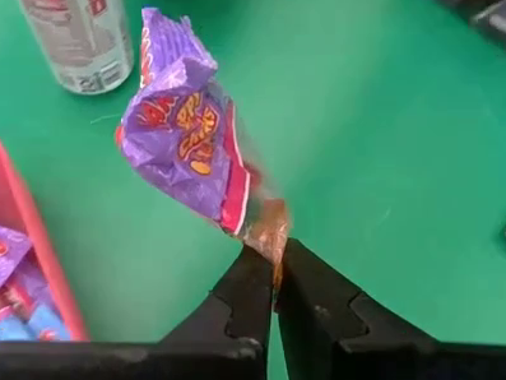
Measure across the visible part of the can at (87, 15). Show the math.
Real size ≈ 5.9 cm
Edge pixels: (32, 27), (123, 8)
Apparent size = √((123 − 32)² + (27 − 8)²) = 93 px
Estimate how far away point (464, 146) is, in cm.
33.8
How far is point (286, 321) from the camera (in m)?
0.085
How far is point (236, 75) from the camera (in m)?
0.348
